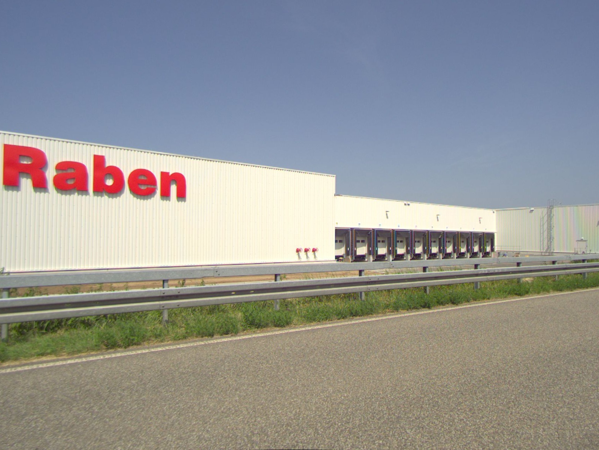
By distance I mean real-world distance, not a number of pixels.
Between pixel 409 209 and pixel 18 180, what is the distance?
48.5 meters

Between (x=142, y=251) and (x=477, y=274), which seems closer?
(x=477, y=274)

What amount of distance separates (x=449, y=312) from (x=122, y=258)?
21696 millimetres

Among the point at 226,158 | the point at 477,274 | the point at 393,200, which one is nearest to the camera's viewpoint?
the point at 477,274

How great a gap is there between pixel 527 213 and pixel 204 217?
61395 mm

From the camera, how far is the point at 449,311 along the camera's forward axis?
6968 millimetres

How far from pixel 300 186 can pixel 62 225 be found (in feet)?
57.4

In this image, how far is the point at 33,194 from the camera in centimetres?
2081

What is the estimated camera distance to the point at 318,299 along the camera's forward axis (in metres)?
8.86

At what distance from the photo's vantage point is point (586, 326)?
5.95 meters

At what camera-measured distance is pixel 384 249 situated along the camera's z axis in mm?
53185

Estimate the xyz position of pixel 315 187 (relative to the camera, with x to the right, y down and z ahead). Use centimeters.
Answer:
(141, -316, 3243)

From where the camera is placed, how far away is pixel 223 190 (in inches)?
1079

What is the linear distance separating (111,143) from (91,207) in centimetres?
406

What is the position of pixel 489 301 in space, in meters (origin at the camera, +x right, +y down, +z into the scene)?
(4.16, 1.60, 8.07)

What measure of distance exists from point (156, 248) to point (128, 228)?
214 cm

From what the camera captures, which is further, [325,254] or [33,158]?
[325,254]

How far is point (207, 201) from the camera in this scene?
26.7 metres

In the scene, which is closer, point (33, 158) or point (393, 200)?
point (33, 158)

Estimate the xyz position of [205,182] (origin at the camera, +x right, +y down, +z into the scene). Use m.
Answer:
(-6.81, -2.98, 26.66)

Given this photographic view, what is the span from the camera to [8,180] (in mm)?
20067

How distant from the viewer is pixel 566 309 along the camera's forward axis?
7232mm

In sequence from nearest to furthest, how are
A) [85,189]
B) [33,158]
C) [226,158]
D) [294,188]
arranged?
1. [33,158]
2. [85,189]
3. [226,158]
4. [294,188]
